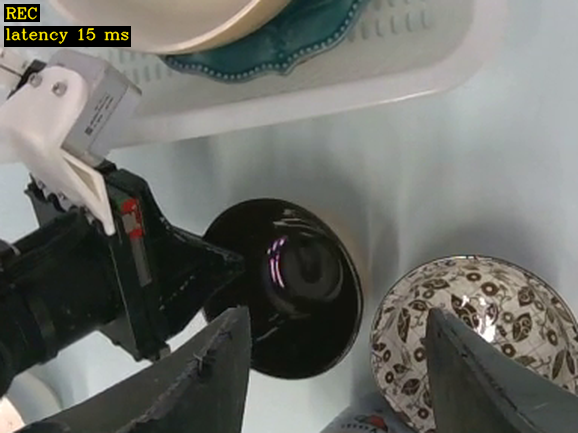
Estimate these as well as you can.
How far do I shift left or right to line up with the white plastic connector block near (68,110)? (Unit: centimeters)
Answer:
left: 11.2 cm
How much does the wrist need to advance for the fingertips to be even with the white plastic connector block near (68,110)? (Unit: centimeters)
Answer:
11.7 cm
